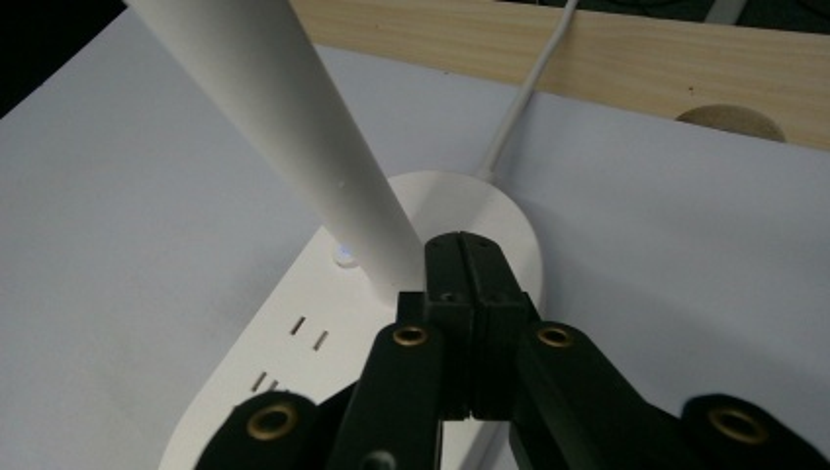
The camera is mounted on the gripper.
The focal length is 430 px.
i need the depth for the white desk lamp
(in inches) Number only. 6.3
